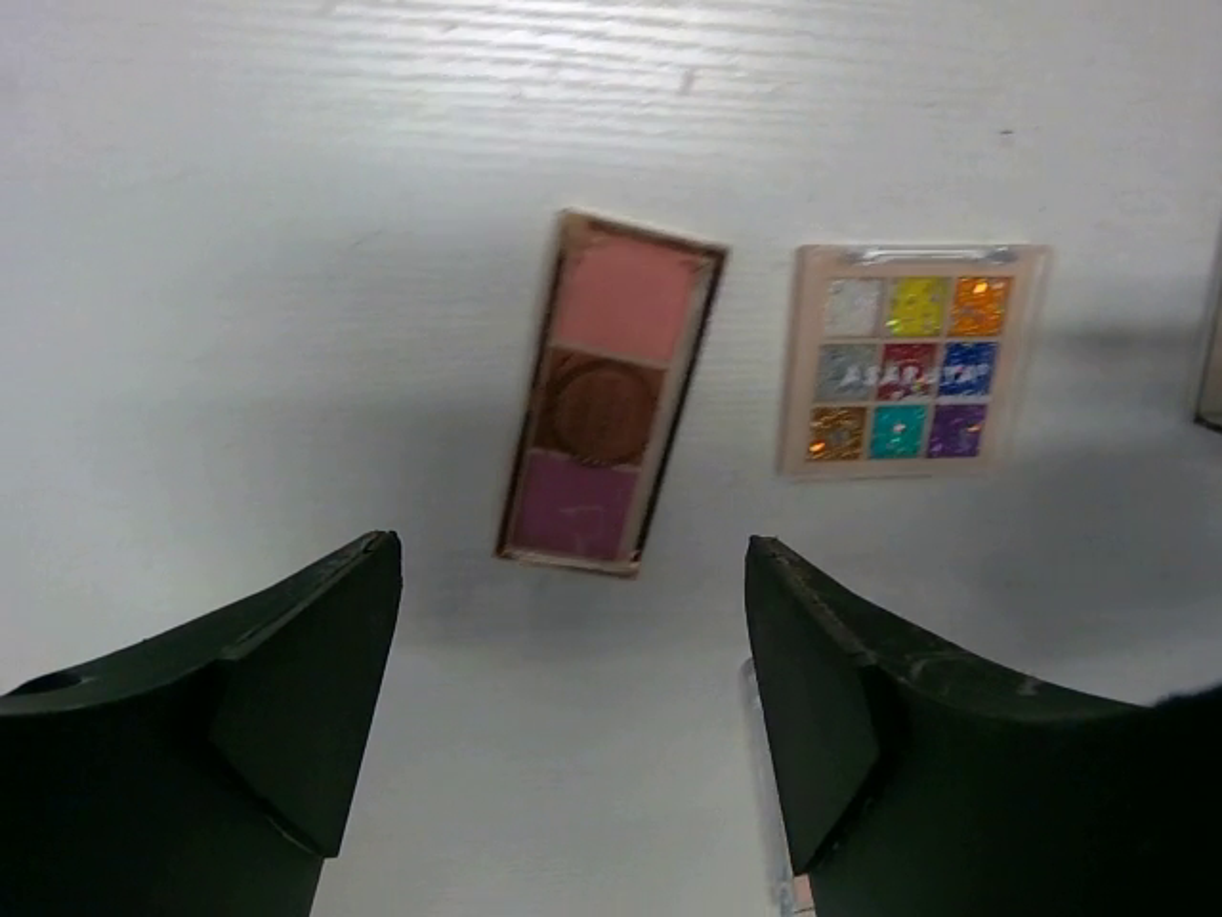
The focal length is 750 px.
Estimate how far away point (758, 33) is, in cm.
18.9
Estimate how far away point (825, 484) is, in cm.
23.9
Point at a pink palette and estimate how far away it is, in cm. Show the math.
Location: (631, 287)
Edges: (578, 567), (645, 230)
Apparent span = √((645 - 578)² + (567 - 230)²) = 344 px
Physical span ≈ 10.3 cm
Distance from the camera = focal length × physical span / apparent span = 750 × 10.3 / 344 = 22.5 cm
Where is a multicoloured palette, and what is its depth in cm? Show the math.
Location: (905, 335)
Edges: (789, 362), (1020, 362)
Apparent span = 1020 - 789 = 231 px
Physical span ≈ 7.3 cm
Distance from the camera = focal length × physical span / apparent span = 750 × 7.3 / 231 = 23.7 cm
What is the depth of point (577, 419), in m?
0.218
